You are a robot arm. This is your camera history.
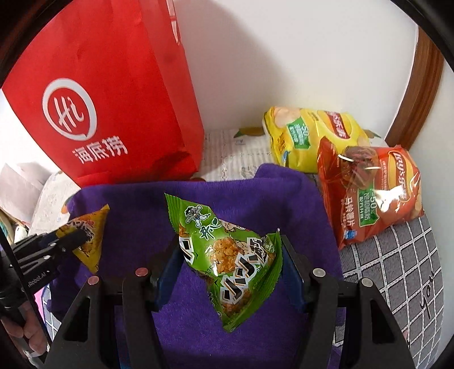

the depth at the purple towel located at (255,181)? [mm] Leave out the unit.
180
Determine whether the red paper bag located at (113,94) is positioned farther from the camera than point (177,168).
Nope.
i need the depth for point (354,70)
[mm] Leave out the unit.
187
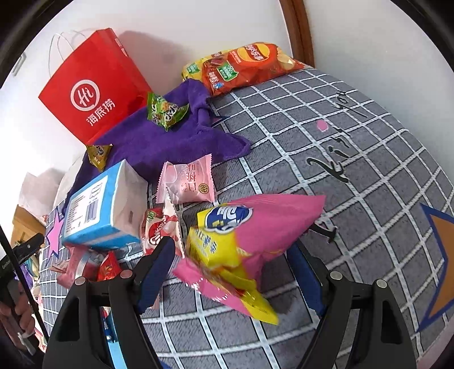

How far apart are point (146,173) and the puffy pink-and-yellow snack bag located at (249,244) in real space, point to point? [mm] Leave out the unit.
186
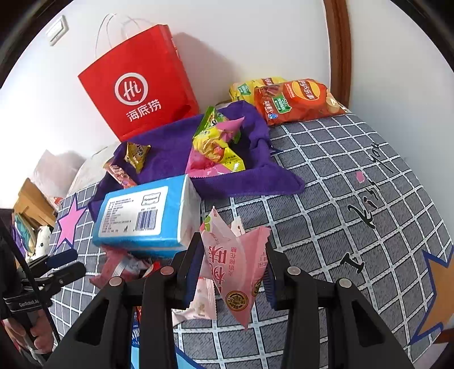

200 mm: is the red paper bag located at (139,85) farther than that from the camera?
Yep.
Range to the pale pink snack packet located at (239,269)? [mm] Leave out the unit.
94
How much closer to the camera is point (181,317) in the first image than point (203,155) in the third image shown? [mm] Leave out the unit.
121
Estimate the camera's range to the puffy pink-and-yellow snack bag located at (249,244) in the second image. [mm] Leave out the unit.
84
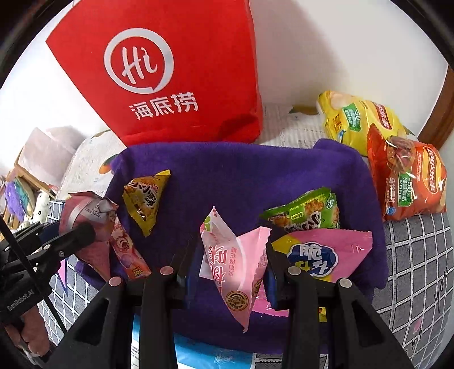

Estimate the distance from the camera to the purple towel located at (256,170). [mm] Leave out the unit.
202
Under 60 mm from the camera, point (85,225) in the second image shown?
Nope.
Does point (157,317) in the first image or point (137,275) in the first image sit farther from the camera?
point (157,317) in the first image
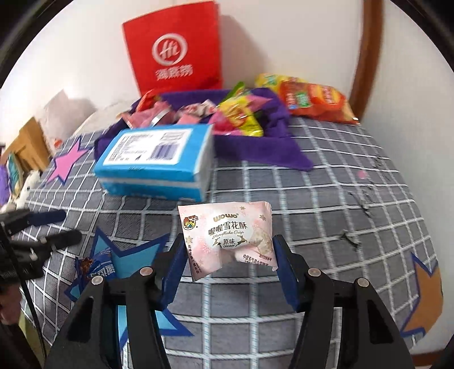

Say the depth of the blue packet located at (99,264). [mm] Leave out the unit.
139
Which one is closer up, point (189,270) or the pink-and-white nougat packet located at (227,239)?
pink-and-white nougat packet located at (227,239)
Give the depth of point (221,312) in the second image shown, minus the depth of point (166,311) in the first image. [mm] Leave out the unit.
-22
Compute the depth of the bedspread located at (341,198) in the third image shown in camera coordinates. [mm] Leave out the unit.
199
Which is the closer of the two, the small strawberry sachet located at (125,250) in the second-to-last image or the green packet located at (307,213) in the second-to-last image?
green packet
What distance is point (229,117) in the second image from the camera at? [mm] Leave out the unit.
247
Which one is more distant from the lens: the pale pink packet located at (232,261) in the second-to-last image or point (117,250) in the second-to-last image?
point (117,250) in the second-to-last image
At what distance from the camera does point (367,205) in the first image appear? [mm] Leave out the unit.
143
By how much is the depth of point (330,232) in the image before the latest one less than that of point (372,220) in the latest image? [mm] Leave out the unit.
55
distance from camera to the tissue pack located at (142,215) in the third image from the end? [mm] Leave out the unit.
186
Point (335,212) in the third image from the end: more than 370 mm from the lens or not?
Nope.
